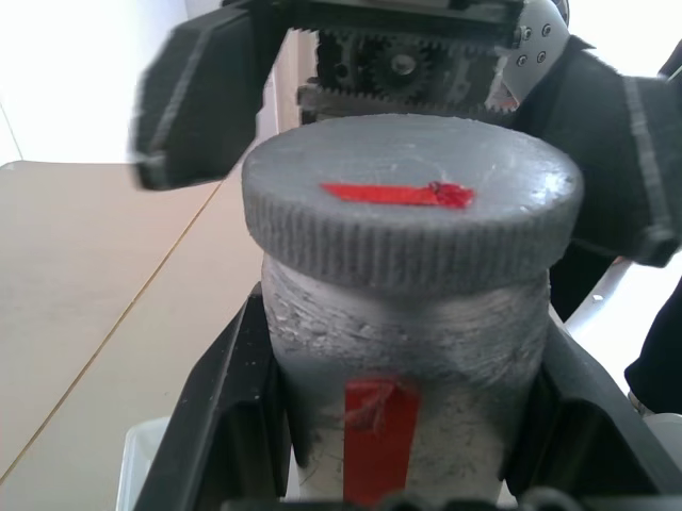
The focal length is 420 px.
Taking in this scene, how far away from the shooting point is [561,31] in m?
0.214

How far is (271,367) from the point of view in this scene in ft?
0.211

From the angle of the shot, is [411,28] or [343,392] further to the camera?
[411,28]

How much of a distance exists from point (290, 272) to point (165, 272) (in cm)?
42.3

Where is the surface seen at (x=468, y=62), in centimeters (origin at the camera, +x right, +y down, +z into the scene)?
(3.0, -4.7, 10.0)

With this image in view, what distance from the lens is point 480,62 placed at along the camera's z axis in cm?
10.0

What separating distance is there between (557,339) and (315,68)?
0.099 m

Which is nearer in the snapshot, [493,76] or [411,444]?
[411,444]

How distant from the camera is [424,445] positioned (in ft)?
0.202

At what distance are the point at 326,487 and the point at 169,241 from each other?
471mm

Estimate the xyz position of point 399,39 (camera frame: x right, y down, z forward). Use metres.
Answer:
(0.014, -0.052, 0.099)

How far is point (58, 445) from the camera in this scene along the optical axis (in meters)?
0.272

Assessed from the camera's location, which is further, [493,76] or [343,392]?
[493,76]

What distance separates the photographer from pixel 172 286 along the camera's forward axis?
0.419 m

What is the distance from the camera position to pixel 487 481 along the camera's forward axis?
68 millimetres

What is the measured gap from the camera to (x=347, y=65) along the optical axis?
4.22 inches

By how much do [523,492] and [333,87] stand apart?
101 millimetres
